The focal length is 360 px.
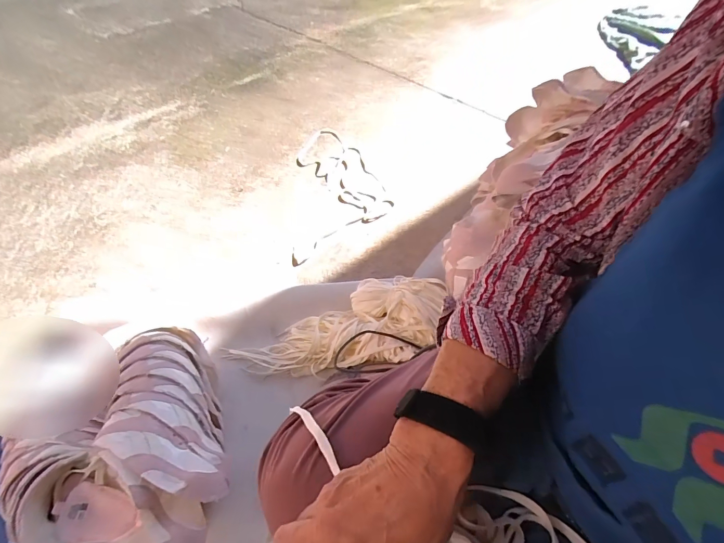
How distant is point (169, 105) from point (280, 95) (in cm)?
53.4

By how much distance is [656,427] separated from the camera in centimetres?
20.7

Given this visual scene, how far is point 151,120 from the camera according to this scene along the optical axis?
1.607 m

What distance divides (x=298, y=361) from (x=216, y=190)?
729mm

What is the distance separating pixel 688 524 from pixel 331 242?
0.864 metres

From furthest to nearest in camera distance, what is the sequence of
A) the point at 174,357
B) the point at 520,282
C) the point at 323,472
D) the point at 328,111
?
the point at 328,111 → the point at 174,357 → the point at 323,472 → the point at 520,282

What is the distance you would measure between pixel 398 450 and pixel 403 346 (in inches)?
18.36

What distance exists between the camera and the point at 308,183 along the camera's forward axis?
3.845ft

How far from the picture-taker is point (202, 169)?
1.300 m

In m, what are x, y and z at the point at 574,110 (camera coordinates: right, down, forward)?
(0.367, -0.278, 0.624)

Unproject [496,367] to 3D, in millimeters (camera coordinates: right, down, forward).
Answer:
(89, 63, 238)

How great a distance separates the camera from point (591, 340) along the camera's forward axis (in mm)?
226

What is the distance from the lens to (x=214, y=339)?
79.5 cm

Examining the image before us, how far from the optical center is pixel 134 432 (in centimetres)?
52.6

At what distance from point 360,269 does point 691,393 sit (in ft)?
2.526

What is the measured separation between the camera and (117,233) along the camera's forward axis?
43.42 inches

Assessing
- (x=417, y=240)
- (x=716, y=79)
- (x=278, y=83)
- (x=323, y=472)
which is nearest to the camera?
(x=716, y=79)

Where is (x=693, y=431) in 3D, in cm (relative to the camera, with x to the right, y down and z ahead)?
(17.6, 8.5, 19.3)

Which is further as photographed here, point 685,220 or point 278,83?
point 278,83

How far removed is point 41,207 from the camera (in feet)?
3.986

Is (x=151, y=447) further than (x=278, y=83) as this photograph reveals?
No

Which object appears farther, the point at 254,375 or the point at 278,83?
the point at 278,83

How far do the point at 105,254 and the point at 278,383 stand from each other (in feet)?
2.324
